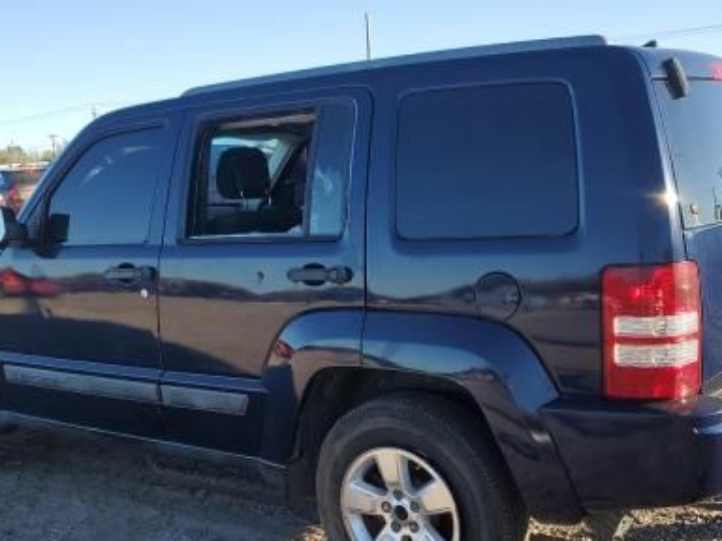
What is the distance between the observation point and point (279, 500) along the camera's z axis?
4563 mm

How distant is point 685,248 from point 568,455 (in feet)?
2.49

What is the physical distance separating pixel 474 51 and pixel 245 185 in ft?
4.03

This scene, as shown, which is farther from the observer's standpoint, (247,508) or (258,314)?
(247,508)

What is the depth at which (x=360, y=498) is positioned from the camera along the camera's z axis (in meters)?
3.49

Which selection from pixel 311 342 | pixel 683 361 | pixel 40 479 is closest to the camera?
pixel 683 361

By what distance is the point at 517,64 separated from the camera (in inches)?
126

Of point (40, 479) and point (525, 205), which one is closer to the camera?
point (525, 205)

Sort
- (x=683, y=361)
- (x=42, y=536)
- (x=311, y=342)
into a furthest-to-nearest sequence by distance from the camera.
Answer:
(x=42, y=536) → (x=311, y=342) → (x=683, y=361)

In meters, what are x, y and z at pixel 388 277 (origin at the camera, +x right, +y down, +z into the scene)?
(0.10, 0.02, 3.35)

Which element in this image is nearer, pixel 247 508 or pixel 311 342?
pixel 311 342

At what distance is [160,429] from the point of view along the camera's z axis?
13.6ft

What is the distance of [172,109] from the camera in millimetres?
4201

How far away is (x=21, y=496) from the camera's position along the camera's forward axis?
15.6 ft

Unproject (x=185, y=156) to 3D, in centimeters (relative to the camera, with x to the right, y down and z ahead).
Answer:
(-78, -50, 410)

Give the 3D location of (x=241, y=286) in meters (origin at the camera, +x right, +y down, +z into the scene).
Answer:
(-0.49, 0.07, 3.75)

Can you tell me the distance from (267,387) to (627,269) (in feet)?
4.99

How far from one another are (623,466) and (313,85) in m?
1.89

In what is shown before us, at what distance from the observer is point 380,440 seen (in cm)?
338

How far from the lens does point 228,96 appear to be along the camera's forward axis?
13.2ft

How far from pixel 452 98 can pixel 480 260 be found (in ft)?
1.99

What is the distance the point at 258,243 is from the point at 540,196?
1.23m

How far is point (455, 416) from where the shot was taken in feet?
10.8
